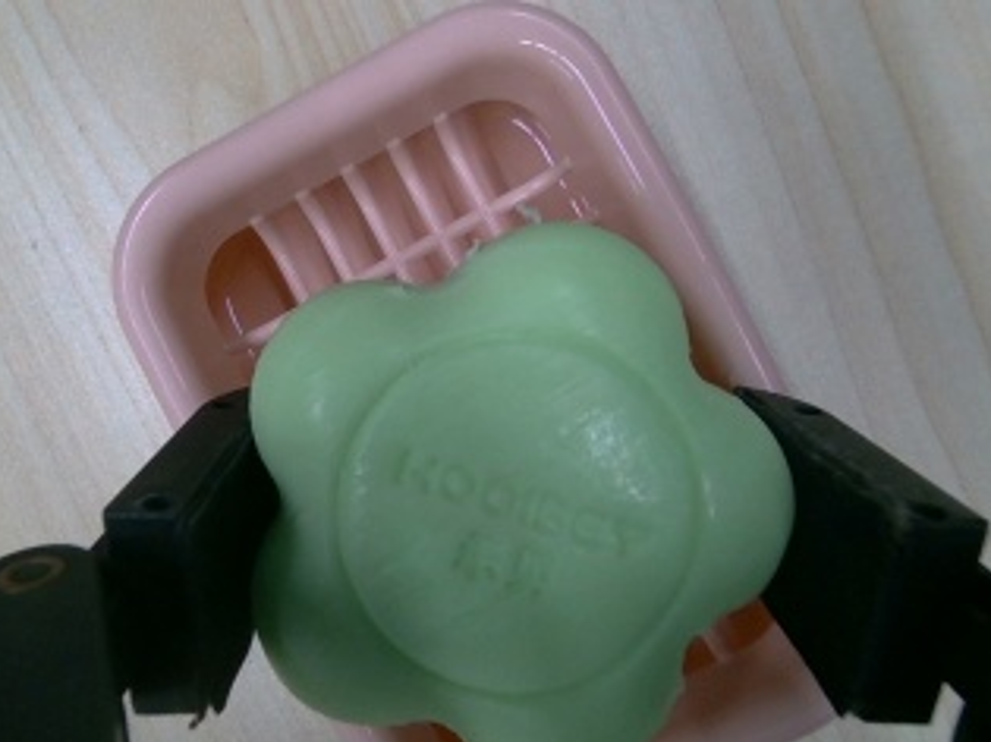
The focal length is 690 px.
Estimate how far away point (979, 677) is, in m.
0.06
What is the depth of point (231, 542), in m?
0.07
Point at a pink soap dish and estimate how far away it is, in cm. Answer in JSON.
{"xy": [473, 136], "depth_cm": 11.8}
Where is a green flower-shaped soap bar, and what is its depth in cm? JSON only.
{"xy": [533, 523], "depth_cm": 6.6}
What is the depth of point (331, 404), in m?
0.07
